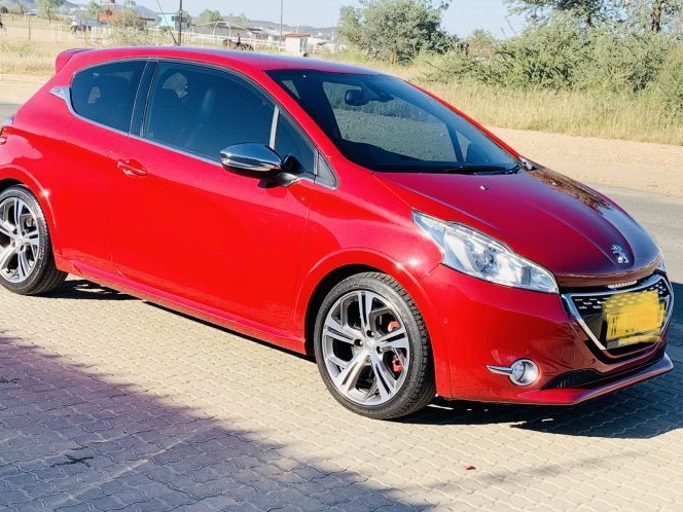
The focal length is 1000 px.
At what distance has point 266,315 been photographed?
5112 millimetres

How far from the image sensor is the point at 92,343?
18.4ft

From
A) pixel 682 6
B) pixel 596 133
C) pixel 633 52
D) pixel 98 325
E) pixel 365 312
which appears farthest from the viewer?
pixel 682 6

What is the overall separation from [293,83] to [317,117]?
0.36 meters

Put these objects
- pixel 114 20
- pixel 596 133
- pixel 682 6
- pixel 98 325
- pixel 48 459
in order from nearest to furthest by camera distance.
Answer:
pixel 48 459 < pixel 98 325 < pixel 596 133 < pixel 682 6 < pixel 114 20

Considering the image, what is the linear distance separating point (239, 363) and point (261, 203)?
36.4 inches

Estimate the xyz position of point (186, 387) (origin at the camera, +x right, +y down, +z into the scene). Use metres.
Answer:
(-0.77, 0.65, 4.97)

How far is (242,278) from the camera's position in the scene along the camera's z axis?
5162 mm

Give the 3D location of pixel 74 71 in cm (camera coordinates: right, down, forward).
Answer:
(-172, -119, 644)

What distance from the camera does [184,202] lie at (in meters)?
5.38

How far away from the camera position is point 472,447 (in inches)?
175

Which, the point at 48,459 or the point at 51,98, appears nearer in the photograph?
the point at 48,459

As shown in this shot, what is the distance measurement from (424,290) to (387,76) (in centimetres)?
231

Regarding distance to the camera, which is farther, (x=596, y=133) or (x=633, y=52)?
(x=633, y=52)

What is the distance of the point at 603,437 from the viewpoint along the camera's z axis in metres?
4.69

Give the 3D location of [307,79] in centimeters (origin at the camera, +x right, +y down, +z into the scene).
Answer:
(-19, -98, 554)

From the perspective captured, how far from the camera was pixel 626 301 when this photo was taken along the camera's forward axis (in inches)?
185

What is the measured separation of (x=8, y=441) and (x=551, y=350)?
2333mm

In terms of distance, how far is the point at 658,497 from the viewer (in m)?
4.02

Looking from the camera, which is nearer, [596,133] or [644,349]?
[644,349]

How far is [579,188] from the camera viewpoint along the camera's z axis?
5703 millimetres

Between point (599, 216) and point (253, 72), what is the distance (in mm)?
1996

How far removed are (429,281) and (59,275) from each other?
9.64ft
